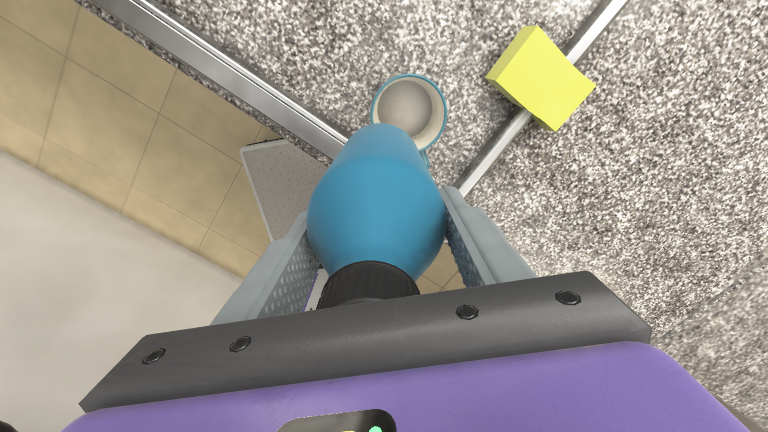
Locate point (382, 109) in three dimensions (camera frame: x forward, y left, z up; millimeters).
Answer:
(506, 2, 171)

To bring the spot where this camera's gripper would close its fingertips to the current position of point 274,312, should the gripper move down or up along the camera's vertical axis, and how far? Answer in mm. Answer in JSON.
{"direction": "down", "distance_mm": 33}

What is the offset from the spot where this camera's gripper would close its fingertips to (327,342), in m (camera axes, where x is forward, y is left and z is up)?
(-0.120, 0.010, -0.026)

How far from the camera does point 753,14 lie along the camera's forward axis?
455 millimetres

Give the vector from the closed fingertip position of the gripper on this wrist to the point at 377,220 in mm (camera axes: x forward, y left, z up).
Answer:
(-70, 0, -1)

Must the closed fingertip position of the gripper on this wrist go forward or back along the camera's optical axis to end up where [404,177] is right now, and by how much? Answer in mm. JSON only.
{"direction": "back", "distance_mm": 51}

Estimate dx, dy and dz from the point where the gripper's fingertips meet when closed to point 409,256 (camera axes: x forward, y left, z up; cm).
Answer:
(-7.2, -1.1, -1.4)

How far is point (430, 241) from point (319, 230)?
0.046 m

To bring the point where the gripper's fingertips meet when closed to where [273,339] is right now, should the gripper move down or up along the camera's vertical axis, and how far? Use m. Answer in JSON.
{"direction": "down", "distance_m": 0.027}

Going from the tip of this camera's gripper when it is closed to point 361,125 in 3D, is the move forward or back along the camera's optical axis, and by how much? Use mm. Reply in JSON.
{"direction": "forward", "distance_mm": 336}

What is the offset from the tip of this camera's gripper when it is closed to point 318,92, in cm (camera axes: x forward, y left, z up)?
(31.7, 10.2, 19.8)

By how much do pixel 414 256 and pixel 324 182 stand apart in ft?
0.180

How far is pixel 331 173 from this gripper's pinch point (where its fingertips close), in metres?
0.052

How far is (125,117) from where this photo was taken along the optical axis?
1402mm

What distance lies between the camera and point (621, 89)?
0.495 m

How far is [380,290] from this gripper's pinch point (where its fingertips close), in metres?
0.106

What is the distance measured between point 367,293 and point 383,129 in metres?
0.172

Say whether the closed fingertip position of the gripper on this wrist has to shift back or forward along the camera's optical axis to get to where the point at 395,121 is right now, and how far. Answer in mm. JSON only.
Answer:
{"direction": "forward", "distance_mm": 327}

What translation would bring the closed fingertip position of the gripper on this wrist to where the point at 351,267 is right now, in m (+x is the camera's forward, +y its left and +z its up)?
(-0.092, 0.007, -0.014)

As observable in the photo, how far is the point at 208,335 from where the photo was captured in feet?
0.247
